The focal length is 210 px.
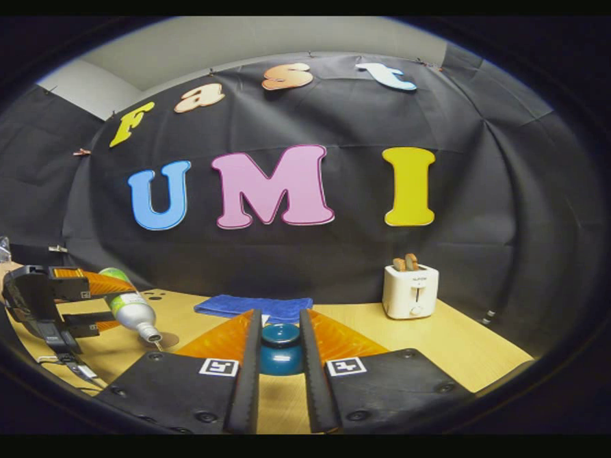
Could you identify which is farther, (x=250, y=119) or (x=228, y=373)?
(x=250, y=119)

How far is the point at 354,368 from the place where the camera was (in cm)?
6.0

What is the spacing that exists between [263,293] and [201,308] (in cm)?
22.1

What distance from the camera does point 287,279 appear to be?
2.101ft

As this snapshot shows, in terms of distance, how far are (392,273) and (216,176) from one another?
613 millimetres

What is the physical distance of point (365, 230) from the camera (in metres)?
0.581

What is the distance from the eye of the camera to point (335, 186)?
0.573m

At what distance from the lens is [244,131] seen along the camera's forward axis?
0.574 metres

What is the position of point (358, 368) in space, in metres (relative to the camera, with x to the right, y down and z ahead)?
(0.024, 0.061, 0.060)

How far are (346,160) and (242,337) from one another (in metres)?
0.567

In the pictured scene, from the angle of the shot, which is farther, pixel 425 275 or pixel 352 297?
pixel 352 297

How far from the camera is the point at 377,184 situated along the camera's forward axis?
556mm

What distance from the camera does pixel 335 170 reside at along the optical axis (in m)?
0.565

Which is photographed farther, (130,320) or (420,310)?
(420,310)

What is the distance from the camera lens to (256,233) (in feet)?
2.046

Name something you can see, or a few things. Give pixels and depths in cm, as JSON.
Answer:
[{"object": "teacup lid", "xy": [280, 332], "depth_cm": 11.4}]

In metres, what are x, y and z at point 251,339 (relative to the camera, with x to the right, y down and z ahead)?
(-0.027, 0.066, 0.092)

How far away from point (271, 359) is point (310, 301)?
0.563 metres
